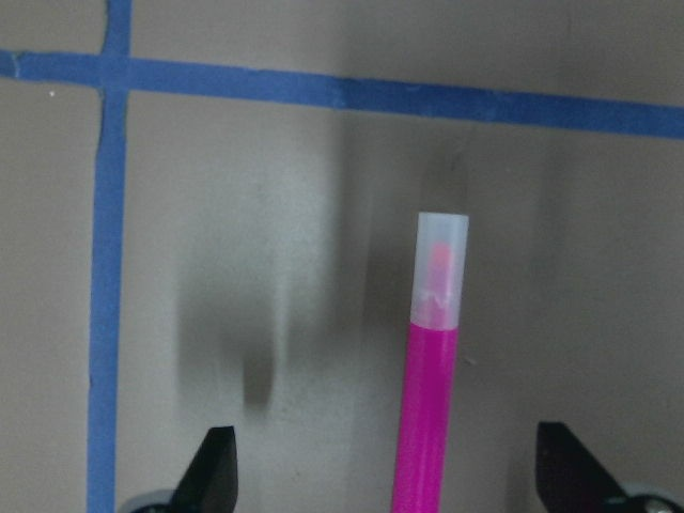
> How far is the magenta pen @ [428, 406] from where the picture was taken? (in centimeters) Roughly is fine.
About 16 cm
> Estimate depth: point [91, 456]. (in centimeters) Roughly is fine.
About 17 cm
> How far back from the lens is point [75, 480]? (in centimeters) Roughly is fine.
About 17 cm
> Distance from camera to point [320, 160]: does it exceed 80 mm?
Yes
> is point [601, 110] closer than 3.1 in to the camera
No
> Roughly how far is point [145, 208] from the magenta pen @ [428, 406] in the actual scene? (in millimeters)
About 112 mm
